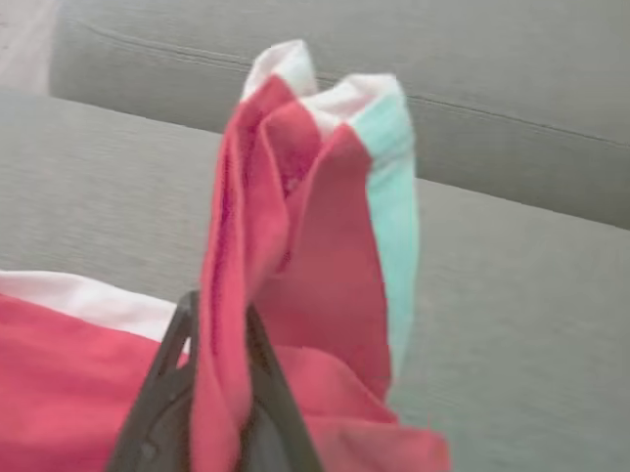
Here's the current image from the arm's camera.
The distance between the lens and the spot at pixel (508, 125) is 38.7 cm.
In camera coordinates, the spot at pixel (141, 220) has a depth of 23.0 cm.
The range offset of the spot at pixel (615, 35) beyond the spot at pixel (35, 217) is 21.0 cm.
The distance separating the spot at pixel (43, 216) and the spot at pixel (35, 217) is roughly 0.4 cm.
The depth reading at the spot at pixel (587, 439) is 21.3 cm.
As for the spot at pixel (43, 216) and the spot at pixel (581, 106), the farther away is the spot at pixel (581, 106).
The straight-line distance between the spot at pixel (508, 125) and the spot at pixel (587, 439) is 23.8 cm.
